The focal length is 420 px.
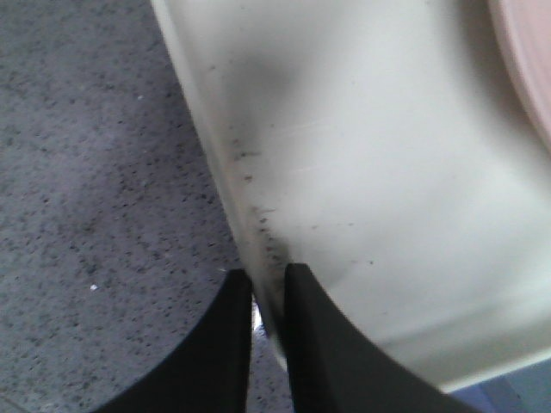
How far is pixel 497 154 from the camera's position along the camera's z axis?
13.1 centimetres

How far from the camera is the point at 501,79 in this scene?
0.421 ft

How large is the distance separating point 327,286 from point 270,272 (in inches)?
0.75

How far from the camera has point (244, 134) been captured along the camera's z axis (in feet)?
0.413

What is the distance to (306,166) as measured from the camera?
5.00 inches

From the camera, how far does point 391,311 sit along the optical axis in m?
0.133

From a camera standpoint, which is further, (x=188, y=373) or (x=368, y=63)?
(x=368, y=63)

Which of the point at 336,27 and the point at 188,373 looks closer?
the point at 188,373

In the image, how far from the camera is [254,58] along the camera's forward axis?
4.84 inches

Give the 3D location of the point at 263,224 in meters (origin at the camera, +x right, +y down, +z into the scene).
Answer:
(-0.001, 0.011, 0.127)

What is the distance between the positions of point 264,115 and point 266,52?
0.018 m

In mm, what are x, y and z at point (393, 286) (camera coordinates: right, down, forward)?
(40, 30, 132)

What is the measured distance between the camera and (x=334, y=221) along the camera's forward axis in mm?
129

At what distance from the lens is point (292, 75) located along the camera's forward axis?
12.5 centimetres

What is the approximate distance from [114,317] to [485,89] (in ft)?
0.573

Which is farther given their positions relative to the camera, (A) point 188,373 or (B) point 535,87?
(B) point 535,87

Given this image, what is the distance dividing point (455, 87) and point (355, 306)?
0.073 m

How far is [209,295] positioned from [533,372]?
0.156 metres

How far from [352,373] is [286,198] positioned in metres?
0.065

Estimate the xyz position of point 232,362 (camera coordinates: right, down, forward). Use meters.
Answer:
(-0.006, 0.029, 0.072)

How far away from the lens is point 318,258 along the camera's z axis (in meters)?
0.130
